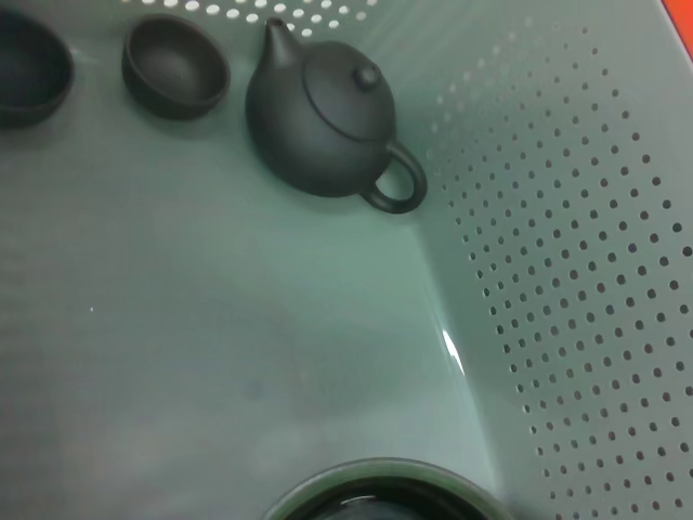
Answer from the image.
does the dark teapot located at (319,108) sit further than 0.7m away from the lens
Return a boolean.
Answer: False
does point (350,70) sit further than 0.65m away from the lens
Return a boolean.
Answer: False
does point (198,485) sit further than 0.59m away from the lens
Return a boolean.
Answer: False
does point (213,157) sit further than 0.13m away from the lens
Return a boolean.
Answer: True
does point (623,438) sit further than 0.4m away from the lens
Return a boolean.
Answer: False
